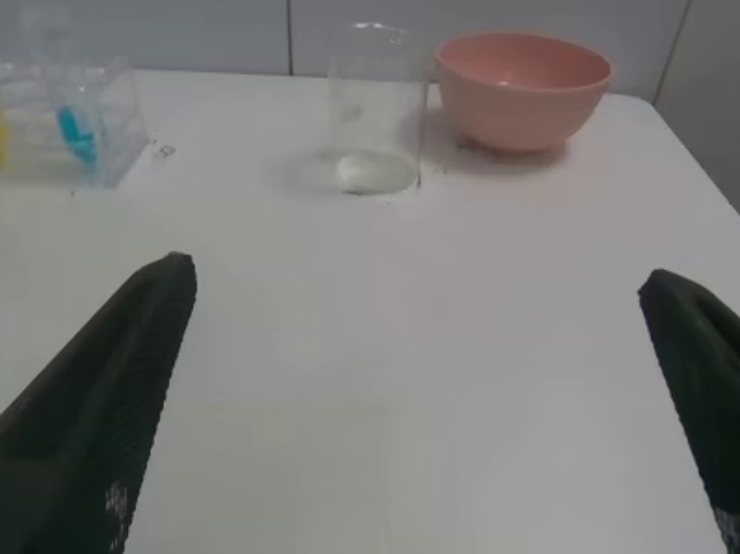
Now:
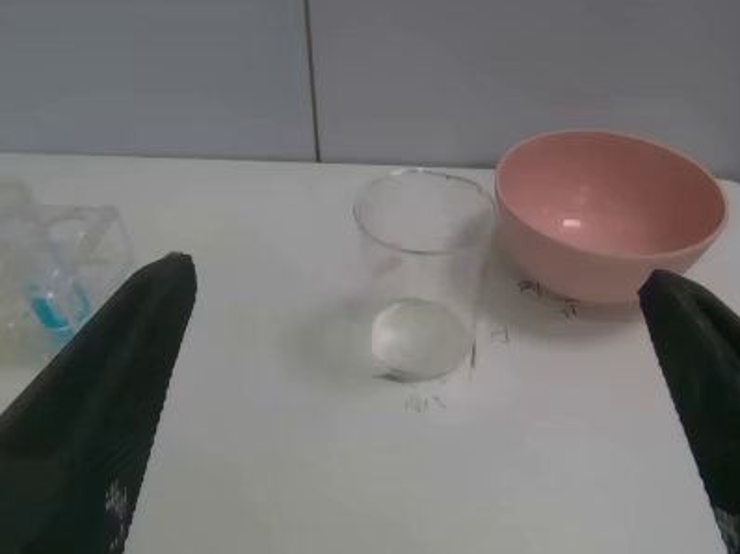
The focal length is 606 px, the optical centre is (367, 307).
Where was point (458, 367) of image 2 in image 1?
[407, 187]
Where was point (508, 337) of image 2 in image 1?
[447, 174]
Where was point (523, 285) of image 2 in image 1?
[460, 147]
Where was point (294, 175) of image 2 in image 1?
[271, 81]
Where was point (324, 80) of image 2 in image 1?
out of view
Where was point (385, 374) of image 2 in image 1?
[348, 190]
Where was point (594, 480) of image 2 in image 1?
[511, 248]
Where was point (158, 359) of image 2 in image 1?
on the gripper
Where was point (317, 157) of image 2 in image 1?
[290, 70]
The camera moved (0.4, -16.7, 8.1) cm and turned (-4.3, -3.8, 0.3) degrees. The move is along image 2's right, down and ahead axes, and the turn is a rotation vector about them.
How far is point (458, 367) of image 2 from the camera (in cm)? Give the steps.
In image 1: (407, 187)
Lens distortion: small
Corrected for the turn = (407, 187) rotated by (4.3, 3.8, -0.3) degrees = (448, 138)
Disparity in y = 138 - 367 = -229 px
Pixels from centre = 138 - 307 = -169 px
Depth = (focal length × move down - pixels from centre × move ahead) / disparity = (606 × (-16.7) - (-169) × 8.1) / (-229) = (-10120.2 - (-1368.9)) / (-229) = -8751.3 / (-229) = 38.2 cm
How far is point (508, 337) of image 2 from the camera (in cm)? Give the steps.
In image 1: (447, 174)
Lens distortion: small
Corrected for the turn = (447, 174) rotated by (4.3, 3.8, -0.3) degrees = (489, 123)
Disparity in y = 123 - 337 = -214 px
Pixels from centre = 123 - 307 = -184 px
Depth = (focal length × move down - pixels from centre × move ahead) / disparity = (606 × (-16.7) - (-184) × 8.1) / (-214) = (-10120.2 - (-1490.4)) / (-214) = -8629.8 / (-214) = 40.3 cm
